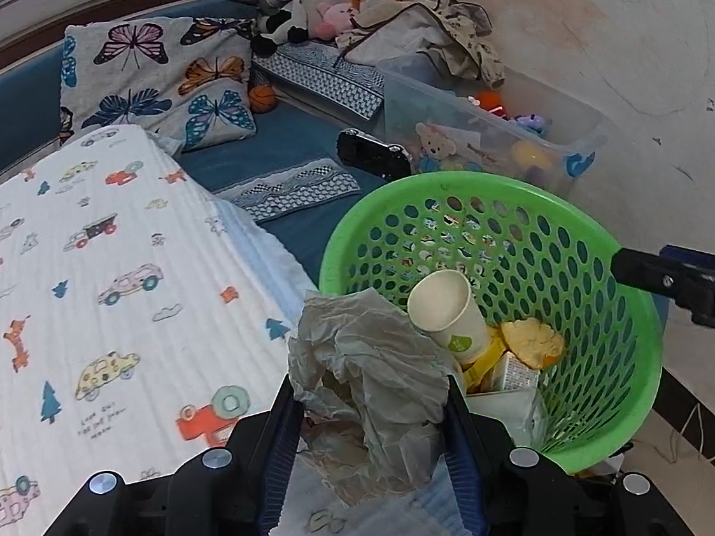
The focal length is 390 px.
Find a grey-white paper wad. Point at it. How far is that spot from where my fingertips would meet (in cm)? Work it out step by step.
Where the fingertips would meet: pixel (365, 389), depth ≈ 13.1 cm
Grey-white paper wad: pixel (368, 380), depth ≈ 9.1 cm
Ahead = object depth - fingertip depth = 9.1 - 13.1 = -4.0 cm
Right of the fingertips ≈ 0.1 cm
Down from the fingertips ≈ -1.2 cm
Total distance = sqrt(ahead^2 + right^2 + down^2) = sqrt((-4.0)^2 + 0.1^2 + (-1.2)^2) = 4.2 cm
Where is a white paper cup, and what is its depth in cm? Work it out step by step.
Position in the image: (443, 309)
Opposite edges: (418, 283), (489, 342)
Size in the image = sqrt((489 - 418)^2 + (342 - 283)^2) = 92 px
Real size ≈ 9.6 cm
Distance = focal length * real size / size in the image = 390 * 9.6 / 92 = 40.7 cm
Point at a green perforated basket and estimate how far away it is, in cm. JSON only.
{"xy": [531, 254], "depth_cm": 37.3}
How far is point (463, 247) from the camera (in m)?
0.394
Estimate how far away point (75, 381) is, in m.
0.191
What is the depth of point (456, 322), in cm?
35.3
